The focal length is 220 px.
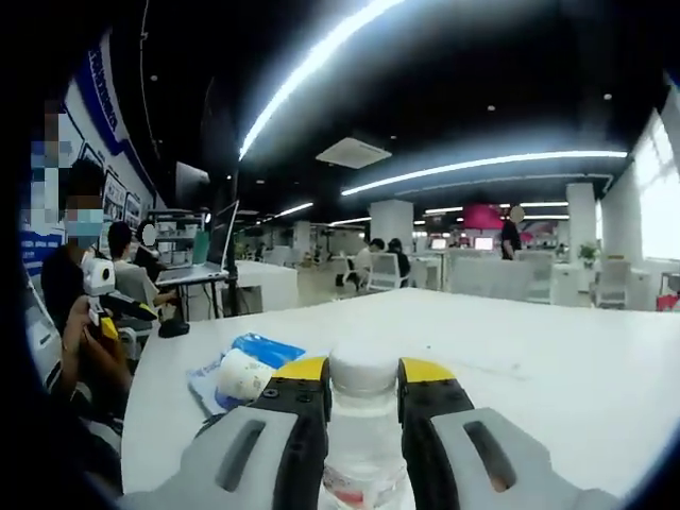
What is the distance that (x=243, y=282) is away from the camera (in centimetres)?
185.8

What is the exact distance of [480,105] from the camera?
1999 mm

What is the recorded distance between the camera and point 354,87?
6.489 feet

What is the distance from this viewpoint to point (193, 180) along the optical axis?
1.280 metres

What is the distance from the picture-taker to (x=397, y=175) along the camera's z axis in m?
4.570

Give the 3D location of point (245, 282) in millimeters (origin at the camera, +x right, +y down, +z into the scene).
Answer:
(-1064, 210, 1871)

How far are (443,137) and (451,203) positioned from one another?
257.9 centimetres

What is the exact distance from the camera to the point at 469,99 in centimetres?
194.0

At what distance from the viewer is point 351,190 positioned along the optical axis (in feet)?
17.347

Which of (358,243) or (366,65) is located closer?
(366,65)

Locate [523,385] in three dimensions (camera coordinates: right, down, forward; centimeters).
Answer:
(26.9, 21.0, 26.1)

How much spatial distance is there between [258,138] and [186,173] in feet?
7.205

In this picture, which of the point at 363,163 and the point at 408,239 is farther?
the point at 408,239

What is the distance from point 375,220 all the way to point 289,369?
5447mm

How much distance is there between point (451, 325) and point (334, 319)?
35.5 cm

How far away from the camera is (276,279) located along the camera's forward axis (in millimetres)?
2065

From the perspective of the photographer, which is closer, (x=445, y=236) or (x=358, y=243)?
(x=445, y=236)

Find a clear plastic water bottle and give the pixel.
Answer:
[363,446]
